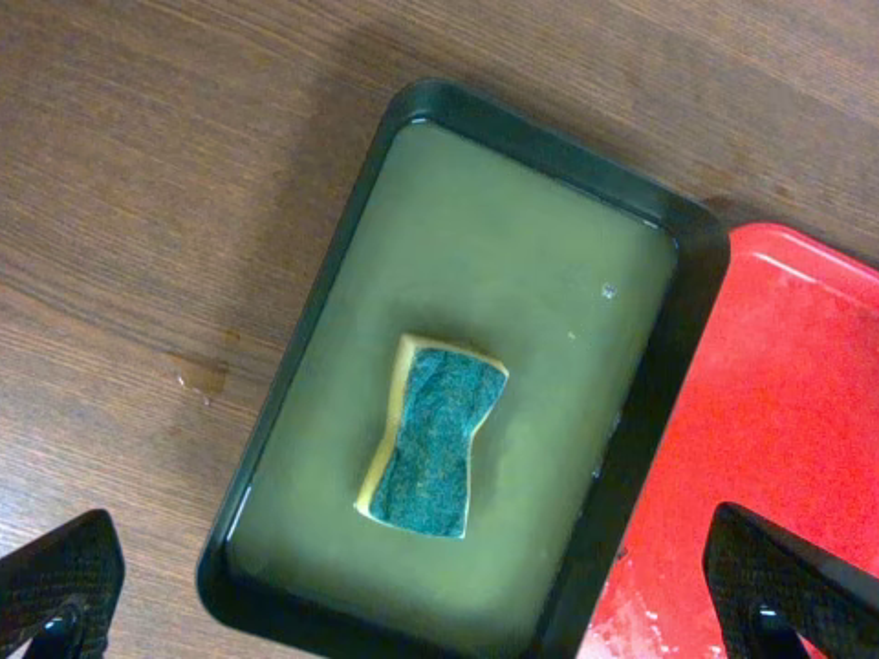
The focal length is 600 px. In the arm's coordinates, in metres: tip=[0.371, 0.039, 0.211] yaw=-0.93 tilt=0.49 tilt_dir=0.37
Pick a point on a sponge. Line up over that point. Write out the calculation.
Sponge: at (445, 378)
Going straight down, the gripper lands at: (356, 401)
Offset right in the picture: about 0.042 m
Offset up in the picture: about 0.014 m
Picture right, in the arm's axes = (cos(yaw), sin(yaw)) = (cos(-0.93), sin(-0.93)) = (0.598, -0.802)
Picture up, in the arm's axes = (-sin(yaw), cos(yaw)) = (0.802, 0.598)
Move = offset right * picture right + offset up * picture up = 0.042 * (0.598, -0.802) + 0.014 * (0.802, 0.598) = (0.036, -0.025) m
Goal = tip + move = (0.371, 0.039) + (0.036, -0.025) = (0.407, 0.014) m
Distance to move = sqrt(0.036^2 + (-0.025)^2) = 0.044 m
Lined up already (within 0.02 m)? 0.044 >= 0.02, so no
